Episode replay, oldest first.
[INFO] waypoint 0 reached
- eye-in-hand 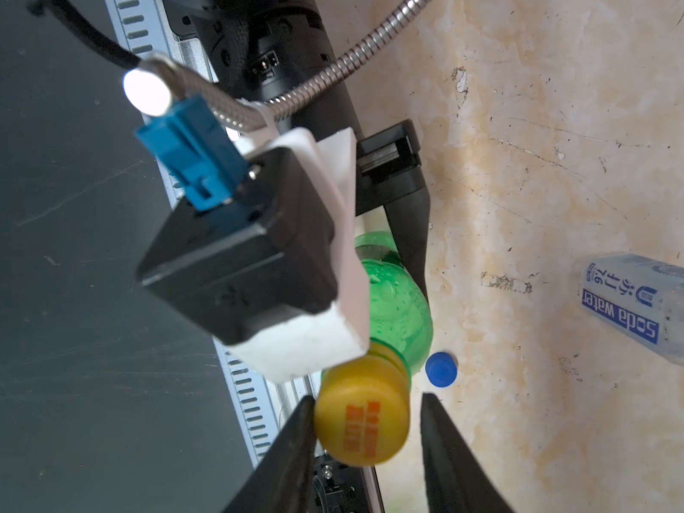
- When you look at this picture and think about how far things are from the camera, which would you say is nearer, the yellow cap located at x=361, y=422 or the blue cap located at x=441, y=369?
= yellow cap
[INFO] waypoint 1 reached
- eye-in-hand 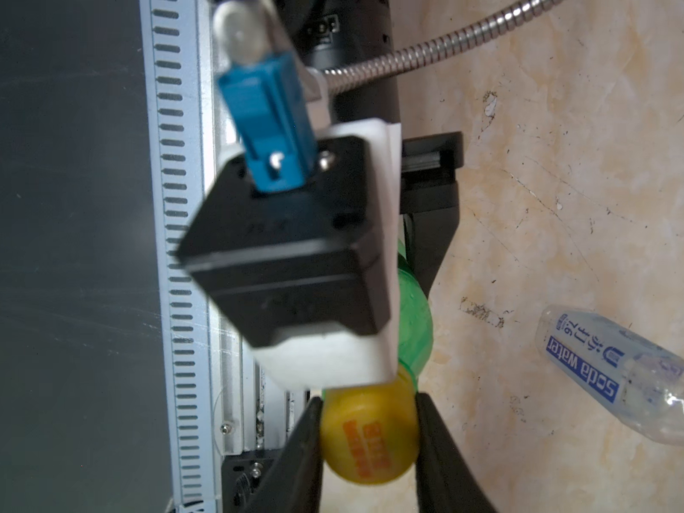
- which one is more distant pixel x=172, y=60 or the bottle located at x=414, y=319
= pixel x=172, y=60
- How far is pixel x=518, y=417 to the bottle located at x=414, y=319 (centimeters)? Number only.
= 30.2
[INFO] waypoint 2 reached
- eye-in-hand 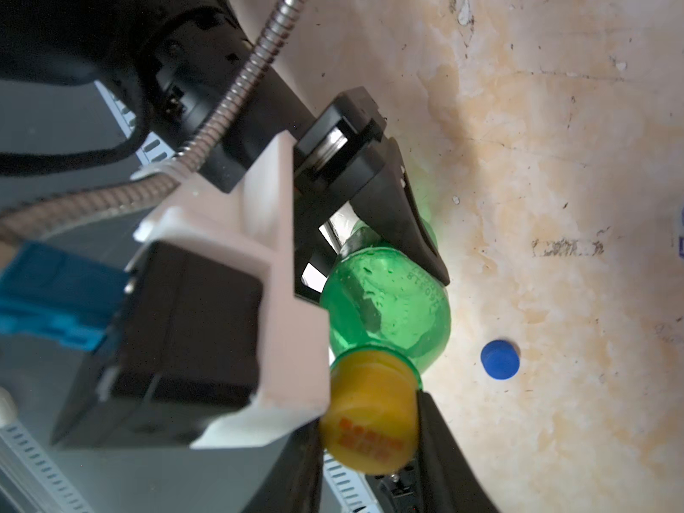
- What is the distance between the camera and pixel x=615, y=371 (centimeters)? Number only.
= 24.5
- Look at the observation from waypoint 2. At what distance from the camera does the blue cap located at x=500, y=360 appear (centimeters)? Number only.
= 25.2
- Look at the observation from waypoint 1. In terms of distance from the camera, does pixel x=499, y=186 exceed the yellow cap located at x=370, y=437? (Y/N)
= Y.
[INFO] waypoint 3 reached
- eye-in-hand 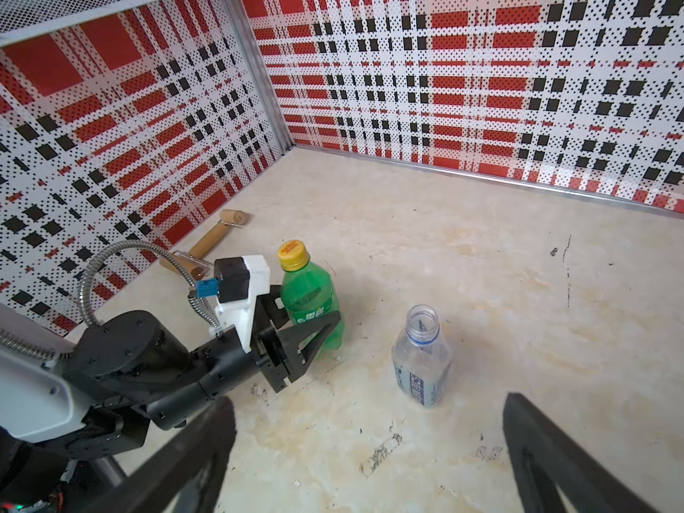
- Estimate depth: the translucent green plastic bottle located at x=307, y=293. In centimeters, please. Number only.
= 36.9
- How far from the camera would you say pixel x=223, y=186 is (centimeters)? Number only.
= 85.2
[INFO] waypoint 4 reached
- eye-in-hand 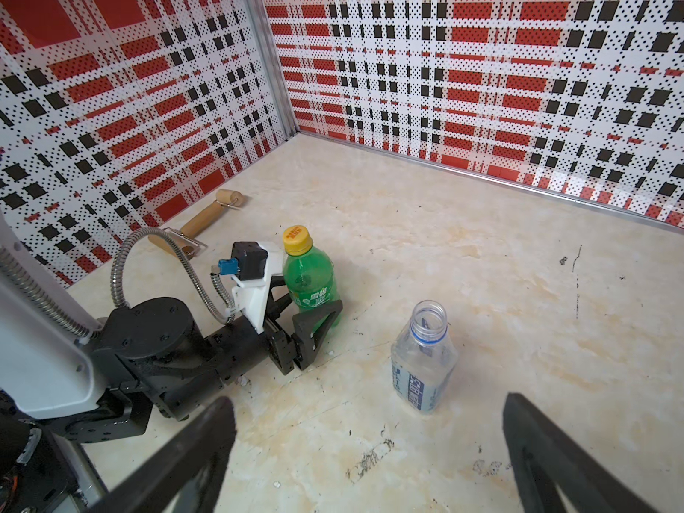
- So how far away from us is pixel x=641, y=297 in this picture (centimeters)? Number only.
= 37.0
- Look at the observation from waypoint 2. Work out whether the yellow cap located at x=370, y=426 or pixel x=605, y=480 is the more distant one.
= pixel x=605, y=480
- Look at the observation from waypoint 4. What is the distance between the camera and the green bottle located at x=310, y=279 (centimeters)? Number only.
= 35.0
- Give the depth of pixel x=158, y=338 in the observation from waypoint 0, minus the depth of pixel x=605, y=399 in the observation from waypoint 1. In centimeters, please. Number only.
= 10.6
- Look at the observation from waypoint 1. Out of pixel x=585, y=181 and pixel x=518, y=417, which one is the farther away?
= pixel x=518, y=417
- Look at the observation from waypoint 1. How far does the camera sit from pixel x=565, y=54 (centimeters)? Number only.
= 24.3
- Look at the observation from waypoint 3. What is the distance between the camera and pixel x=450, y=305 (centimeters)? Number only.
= 43.6
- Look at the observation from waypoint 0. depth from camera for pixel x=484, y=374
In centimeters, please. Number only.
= 30.8
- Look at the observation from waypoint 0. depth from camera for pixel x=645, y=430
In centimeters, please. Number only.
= 31.3
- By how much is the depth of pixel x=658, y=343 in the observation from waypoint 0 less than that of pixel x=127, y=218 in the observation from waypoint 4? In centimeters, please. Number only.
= 49.8
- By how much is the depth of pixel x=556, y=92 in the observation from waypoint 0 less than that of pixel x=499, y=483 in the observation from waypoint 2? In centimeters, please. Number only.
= 5.3
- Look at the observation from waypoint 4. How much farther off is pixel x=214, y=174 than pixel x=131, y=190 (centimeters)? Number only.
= 13.4
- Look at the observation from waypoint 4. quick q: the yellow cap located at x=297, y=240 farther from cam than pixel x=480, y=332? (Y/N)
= N.
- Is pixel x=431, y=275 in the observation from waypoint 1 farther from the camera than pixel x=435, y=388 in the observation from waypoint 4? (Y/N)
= N.
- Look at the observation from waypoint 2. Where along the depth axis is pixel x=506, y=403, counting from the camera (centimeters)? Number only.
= 27.5
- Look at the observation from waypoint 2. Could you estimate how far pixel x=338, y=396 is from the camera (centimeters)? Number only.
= 8.2
